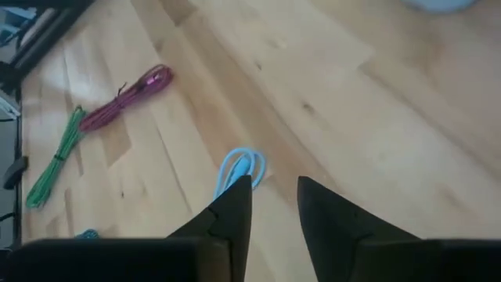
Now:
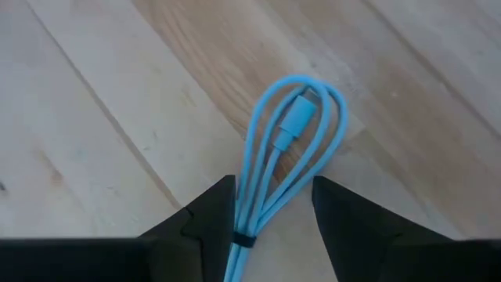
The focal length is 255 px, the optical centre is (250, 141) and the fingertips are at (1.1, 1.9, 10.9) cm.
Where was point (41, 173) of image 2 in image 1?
[138, 189]
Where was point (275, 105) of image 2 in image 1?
[233, 162]
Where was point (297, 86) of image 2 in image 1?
[243, 153]
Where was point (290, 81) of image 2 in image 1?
[240, 150]
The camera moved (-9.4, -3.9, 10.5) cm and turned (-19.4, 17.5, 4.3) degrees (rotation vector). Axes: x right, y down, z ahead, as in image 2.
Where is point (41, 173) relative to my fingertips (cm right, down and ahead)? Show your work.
Same point in image 1: (138, 189)
Lens distortion: small
Corrected for the turn = (138, 189) rotated by (19.4, -17.5, -4.3) degrees = (30, 115)
Parallax in y = 115 - 173 = -58 px
Pixels from centre = 115 - 141 = -26 px
Depth = (focal length * move down - pixels from centre * move ahead) / parallax = (255 * (-3.9) - (-26) * 10.5) / (-58) = (-994.5 - (-273)) / (-58) = -721.5 / (-58) = 12.4 cm
Right of the camera = (x - centre x) * depth / focal length = (41 - 250) * 12.4 / 255 = -10.2 cm
Down from the camera = (y - centre y) * depth / focal length = (173 - 141) * 12.4 / 255 = 1.6 cm
From the fingertips = (right, down, depth) - fingertips = (-10.2, 1.6, 12.4) - (1.1, 1.9, 10.9) = (-11.3, -0.3, 1.5) cm
Between the fingers? no
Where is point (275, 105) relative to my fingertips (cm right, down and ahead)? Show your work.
Same point in image 1: (233, 162)
Lens distortion: small
Corrected for the turn = (233, 162) rotated by (19.4, -17.5, -4.3) degrees = (146, 76)
Parallax in x = 146 - 275 = -129 px
Pixels from centre = 146 - 250 = -104 px
Depth = (focal length * move right - pixels from centre * move ahead) / parallax = (255 * (-9.4) - (-104) * 10.5) / (-129) = (-2397 - (-1092)) / (-129) = -1305 / (-129) = 10.1 cm
Right of the camera = (x - centre x) * depth / focal length = (275 - 250) * 10.1 / 255 = 1.0 cm
Down from the camera = (y - centre y) * depth / focal length = (105 - 141) * 10.1 / 255 = -1.4 cm
From the fingertips = (right, down, depth) - fingertips = (1.0, -1.4, 10.1) - (1.1, 1.9, 10.9) = (-0.1, -3.3, -0.8) cm
Between the fingers? no
